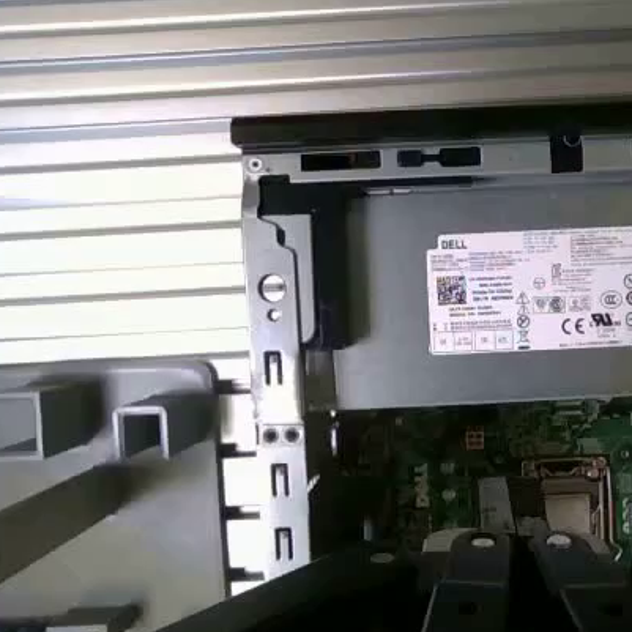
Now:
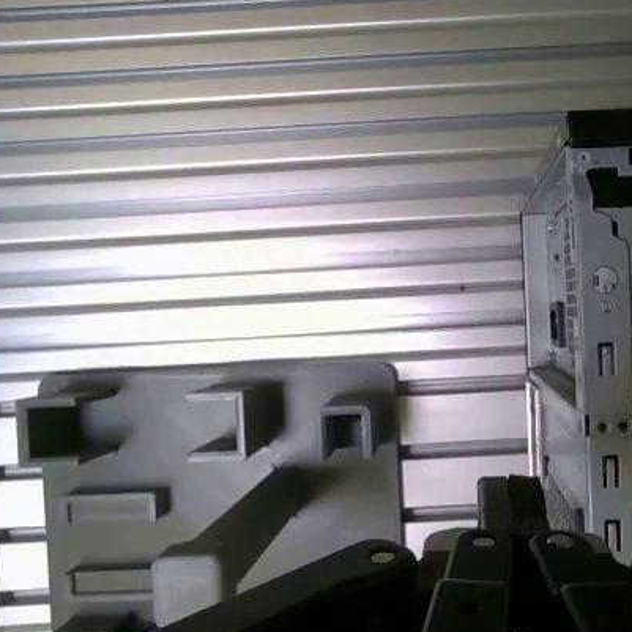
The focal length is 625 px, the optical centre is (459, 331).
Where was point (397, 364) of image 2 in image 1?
[216, 363]
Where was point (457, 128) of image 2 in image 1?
hidden
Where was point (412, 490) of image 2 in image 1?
[232, 488]
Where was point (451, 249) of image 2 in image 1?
hidden
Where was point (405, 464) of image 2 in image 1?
[226, 462]
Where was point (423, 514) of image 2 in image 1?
[247, 512]
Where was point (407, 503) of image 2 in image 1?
[228, 501]
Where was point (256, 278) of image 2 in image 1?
[73, 277]
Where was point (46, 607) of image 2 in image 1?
out of view
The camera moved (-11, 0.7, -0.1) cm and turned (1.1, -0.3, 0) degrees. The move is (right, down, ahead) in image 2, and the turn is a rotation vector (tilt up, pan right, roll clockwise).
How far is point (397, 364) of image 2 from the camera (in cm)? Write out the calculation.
Same point in image 1: (216, 363)
Lens distortion: small
Corrected for the turn = (216, 363) rotated by (-1.1, 0.3, 0) degrees = (219, 375)
Disparity in x = 219 - 397 = -178 px
Pixels from centre = 219 - 459 = -240 px
Depth = (focal length × move right - pixels from centre × move ahead) / disparity = (625 × (-11) - (-240) × (-0.1)) / (-178) = (-6875 - 24) / (-178) = -6899 / (-178) = 38.8 cm
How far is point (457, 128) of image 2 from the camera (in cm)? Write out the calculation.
Same point in image 1: hidden, so can't triangulate
Estimated depth ≈ 37.5 cm
